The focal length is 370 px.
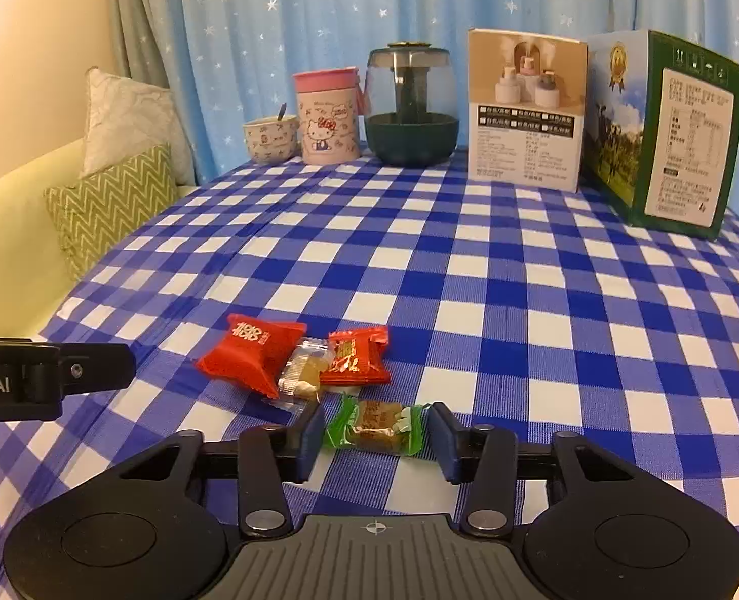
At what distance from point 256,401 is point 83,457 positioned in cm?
10.9

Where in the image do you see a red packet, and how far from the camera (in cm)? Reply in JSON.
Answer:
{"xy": [252, 352], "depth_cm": 17.7}

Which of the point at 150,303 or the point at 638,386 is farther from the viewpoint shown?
the point at 150,303

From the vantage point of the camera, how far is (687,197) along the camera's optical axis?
0.268m

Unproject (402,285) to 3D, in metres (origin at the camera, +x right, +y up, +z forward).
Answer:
(0.022, 0.010, 0.250)

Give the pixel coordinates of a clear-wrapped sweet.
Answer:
[303,369]

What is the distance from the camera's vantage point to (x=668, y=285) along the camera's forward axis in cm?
22.7

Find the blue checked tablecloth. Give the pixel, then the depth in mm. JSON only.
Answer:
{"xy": [477, 284], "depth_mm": 244}

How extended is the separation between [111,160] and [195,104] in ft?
1.068

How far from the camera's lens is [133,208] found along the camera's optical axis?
35.51 inches

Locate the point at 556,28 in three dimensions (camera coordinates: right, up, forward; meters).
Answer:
(0.279, 0.417, 0.415)

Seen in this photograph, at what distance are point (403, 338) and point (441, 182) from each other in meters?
0.259

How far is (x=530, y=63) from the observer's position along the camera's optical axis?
32.0 centimetres

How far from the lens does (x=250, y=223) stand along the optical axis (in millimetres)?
351

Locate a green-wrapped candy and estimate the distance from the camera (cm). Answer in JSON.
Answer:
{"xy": [373, 425], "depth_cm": 15.2}

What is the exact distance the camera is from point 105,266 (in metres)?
0.327

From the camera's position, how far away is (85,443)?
15.9cm

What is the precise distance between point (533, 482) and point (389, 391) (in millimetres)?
82

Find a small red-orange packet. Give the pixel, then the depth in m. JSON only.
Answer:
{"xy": [356, 356], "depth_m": 0.179}

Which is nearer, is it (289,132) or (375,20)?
(289,132)

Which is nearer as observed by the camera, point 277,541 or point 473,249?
point 277,541

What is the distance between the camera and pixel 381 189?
401 mm
